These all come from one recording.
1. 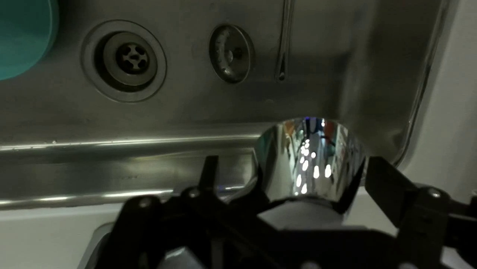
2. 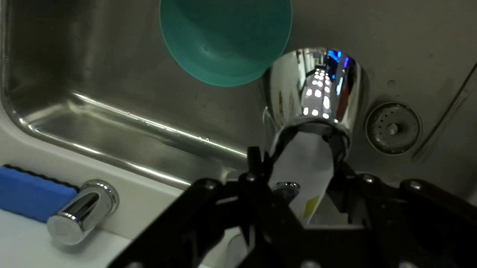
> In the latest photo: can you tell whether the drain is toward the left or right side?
right
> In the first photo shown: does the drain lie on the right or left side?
left
